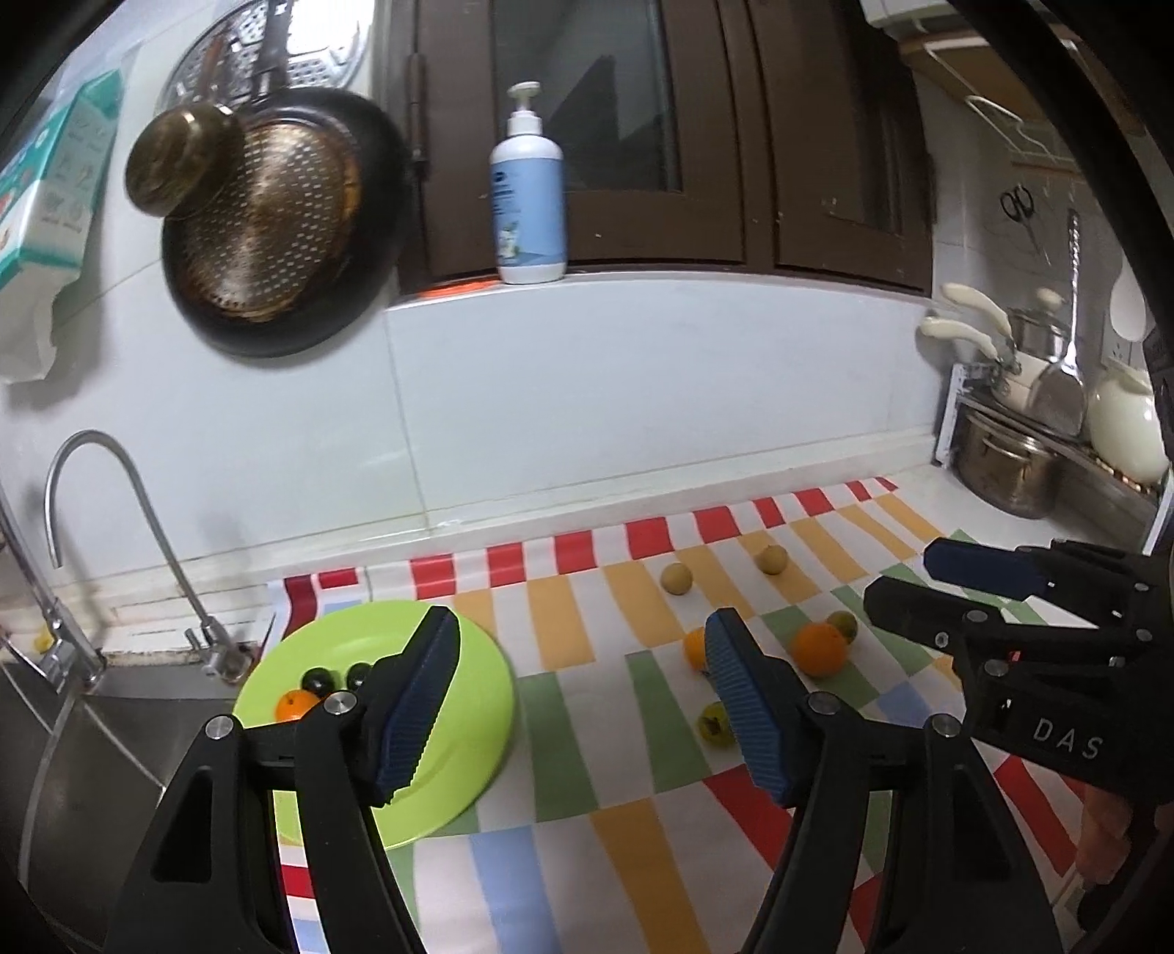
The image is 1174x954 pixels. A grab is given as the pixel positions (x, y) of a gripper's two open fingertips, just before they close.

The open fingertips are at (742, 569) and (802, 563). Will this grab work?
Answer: Yes

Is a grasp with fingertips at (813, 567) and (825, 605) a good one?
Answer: No

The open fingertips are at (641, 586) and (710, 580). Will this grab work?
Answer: Yes

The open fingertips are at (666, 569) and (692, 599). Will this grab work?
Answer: Yes

